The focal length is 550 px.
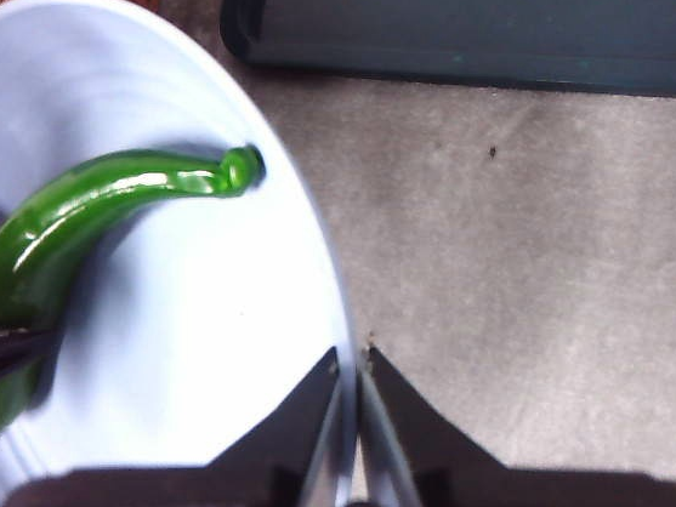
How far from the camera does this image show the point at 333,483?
0.352 feet

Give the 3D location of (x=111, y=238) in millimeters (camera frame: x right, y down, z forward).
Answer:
(-75, -5, 184)

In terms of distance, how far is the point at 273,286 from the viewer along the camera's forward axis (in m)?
0.16

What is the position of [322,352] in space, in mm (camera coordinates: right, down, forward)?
(-4, 27, 147)

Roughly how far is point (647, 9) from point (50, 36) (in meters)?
0.20

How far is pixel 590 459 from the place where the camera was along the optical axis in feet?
0.66

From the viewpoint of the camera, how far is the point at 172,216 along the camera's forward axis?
0.563 ft

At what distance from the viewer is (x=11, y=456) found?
0.20 meters

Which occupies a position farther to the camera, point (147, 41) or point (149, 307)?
point (149, 307)

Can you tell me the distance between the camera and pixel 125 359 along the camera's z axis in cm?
18.7

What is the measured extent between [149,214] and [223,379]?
0.06 m

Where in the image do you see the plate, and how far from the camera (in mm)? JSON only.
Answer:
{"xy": [196, 330], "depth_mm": 174}

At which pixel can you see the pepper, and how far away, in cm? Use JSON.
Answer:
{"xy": [75, 215], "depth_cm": 16.8}

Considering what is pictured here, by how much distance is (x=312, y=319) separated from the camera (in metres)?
0.15

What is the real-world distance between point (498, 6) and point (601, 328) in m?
0.13

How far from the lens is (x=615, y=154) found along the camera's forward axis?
0.665ft

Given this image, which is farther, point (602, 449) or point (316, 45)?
point (316, 45)

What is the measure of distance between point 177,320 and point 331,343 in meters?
0.06

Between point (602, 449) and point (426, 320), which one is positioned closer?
point (602, 449)
